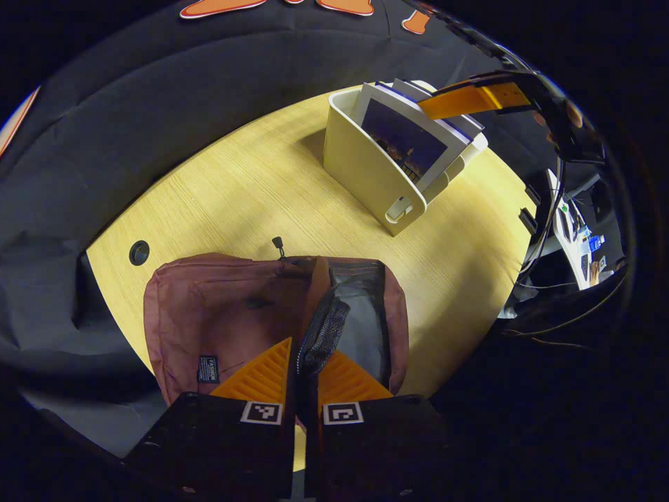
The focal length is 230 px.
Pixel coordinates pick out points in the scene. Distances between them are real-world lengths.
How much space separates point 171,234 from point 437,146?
19.32 inches

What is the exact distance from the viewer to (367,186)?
386 mm

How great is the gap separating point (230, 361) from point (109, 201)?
0.420 meters

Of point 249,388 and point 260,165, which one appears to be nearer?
point 249,388

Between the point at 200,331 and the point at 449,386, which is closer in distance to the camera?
the point at 200,331

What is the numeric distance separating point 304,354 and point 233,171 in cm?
44.4

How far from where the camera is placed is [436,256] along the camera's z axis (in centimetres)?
44.1

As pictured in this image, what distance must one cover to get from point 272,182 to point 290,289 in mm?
264

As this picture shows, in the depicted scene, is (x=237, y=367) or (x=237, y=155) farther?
(x=237, y=155)

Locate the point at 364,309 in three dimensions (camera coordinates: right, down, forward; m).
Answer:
(0.048, 0.101, 0.333)

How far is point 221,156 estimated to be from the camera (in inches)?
16.55

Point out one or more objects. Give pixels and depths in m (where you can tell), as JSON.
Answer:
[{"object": "white bookshelf", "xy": [368, 166], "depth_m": 0.342}, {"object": "zip puller", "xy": [278, 244]}, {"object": "wooden table", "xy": [242, 188], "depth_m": 0.407}, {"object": "maroon schoolbag", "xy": [213, 314], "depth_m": 0.243}]

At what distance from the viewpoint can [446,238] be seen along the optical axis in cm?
45.8

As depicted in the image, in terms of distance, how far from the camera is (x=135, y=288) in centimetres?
31.1

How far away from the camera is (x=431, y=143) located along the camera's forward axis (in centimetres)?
24.7

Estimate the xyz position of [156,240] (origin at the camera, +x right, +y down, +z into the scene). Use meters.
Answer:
(-0.359, -0.028, 0.347)

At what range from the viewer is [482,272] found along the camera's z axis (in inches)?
18.01

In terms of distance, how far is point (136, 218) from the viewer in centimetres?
34.7
